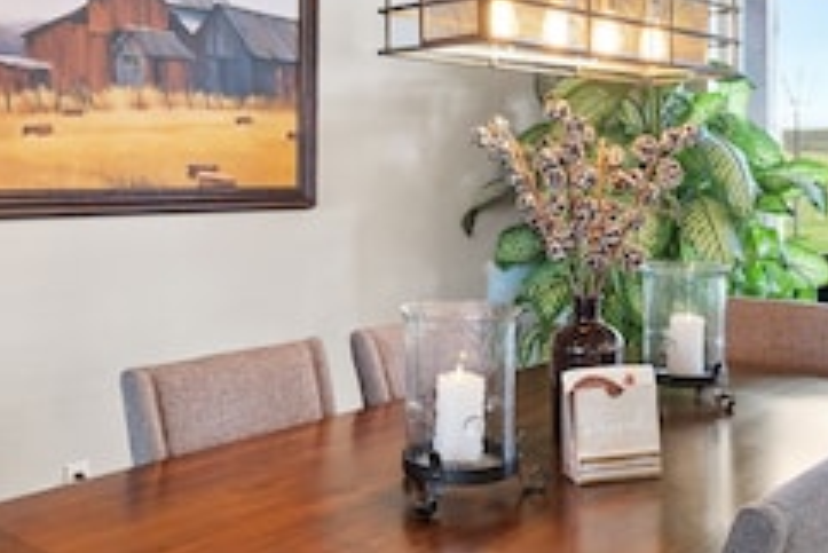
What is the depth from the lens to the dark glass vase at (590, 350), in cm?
195.6
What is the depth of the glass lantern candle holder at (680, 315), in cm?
235.0
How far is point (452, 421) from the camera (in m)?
1.692
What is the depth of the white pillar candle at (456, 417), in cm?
165.5
